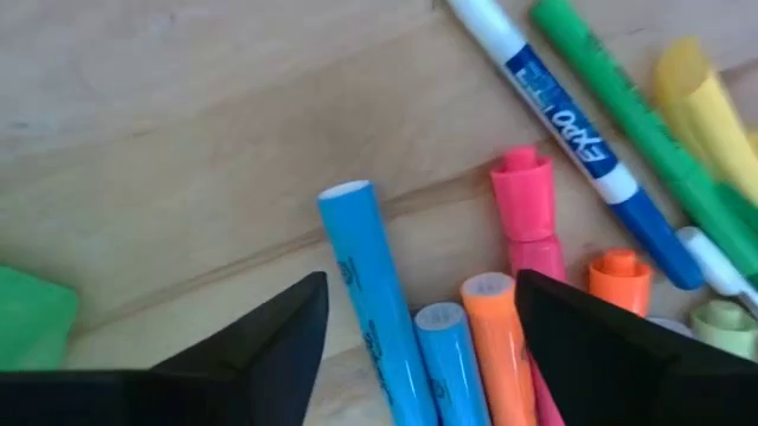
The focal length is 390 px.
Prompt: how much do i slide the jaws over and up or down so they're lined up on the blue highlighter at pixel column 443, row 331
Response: 0.010 meters right / 0.021 meters down.

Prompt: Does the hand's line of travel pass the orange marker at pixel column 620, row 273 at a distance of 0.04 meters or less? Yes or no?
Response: No.

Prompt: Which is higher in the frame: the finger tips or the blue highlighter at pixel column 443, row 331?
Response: The finger tips.

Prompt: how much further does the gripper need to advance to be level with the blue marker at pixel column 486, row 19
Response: 0.026 meters.

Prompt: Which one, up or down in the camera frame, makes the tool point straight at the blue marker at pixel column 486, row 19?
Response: Up.

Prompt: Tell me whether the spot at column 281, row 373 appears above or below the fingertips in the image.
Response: Below.

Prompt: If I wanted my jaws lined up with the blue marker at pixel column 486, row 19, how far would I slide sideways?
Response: 0.020 meters right.

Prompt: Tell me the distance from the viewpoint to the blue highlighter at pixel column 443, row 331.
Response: 0.123 meters.

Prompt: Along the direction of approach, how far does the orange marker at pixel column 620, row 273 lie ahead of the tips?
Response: 0.022 meters.

